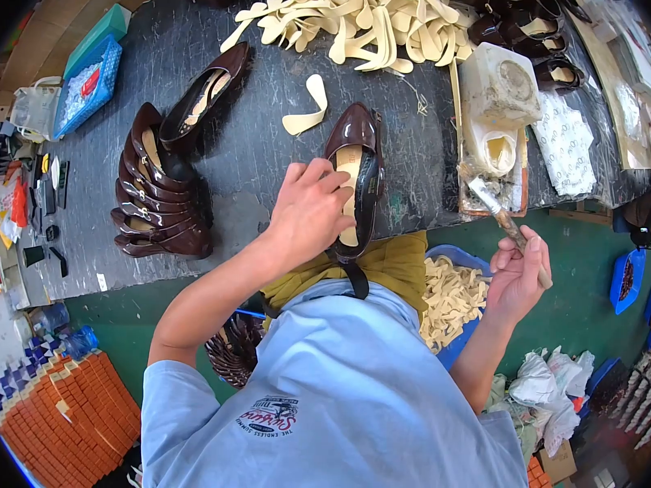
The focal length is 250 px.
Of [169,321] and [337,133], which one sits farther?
[337,133]

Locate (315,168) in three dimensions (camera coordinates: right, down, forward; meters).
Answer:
(-0.013, -0.094, 0.300)

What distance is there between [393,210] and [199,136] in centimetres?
38.3

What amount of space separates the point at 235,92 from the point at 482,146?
43.8cm

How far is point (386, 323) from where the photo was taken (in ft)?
1.224

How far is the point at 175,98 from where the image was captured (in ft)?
1.273

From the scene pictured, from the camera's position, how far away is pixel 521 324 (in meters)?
1.152

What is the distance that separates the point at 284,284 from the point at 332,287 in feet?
0.362

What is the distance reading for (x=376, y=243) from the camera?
0.542 m

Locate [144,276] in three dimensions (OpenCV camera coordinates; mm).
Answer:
(-431, 77, 478)

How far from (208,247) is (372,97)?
39.1cm

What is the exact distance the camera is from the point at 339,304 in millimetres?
406

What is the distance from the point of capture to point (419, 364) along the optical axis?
1.012 feet

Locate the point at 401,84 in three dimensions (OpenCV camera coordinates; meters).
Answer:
(0.128, -0.271, 0.348)

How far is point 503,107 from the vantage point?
0.234m

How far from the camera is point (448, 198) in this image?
1.240ft

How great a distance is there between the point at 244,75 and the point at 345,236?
35.6cm

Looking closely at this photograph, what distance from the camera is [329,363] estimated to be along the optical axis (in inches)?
12.32

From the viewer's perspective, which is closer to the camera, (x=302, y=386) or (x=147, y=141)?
(x=302, y=386)

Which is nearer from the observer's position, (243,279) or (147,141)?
(243,279)

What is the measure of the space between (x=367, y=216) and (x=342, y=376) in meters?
0.233
